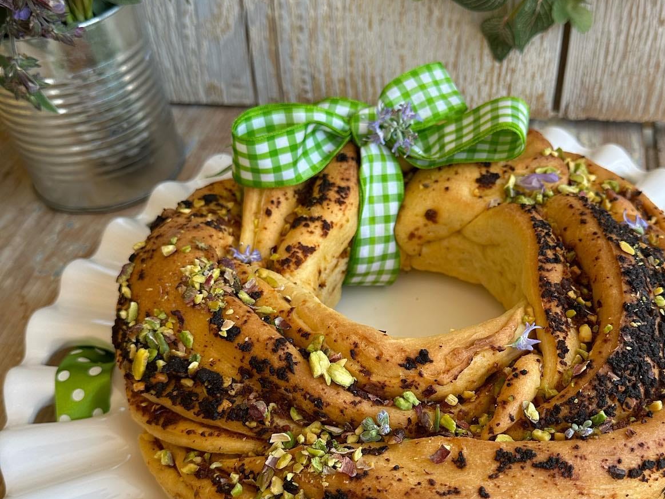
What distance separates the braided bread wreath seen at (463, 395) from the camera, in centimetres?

~46.2 cm

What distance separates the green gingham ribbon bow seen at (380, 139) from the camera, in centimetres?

~54.2 cm

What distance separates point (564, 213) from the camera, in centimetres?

~52.0 cm

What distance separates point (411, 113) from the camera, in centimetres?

~54.6 cm

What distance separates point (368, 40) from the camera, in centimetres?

~66.5 cm

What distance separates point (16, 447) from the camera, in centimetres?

~48.2 cm

